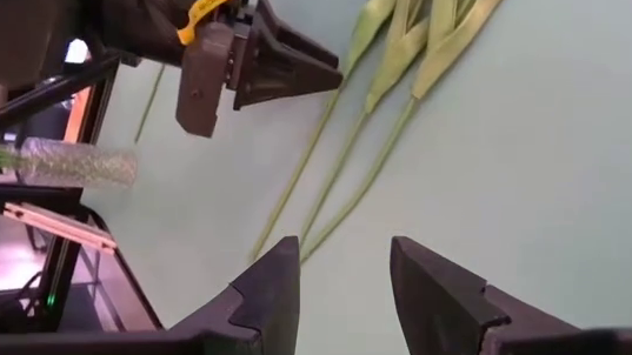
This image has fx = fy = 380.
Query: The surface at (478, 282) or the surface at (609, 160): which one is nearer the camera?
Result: the surface at (478, 282)
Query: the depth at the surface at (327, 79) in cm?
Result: 27.0 centimetres
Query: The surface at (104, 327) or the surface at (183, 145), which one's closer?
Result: the surface at (183, 145)
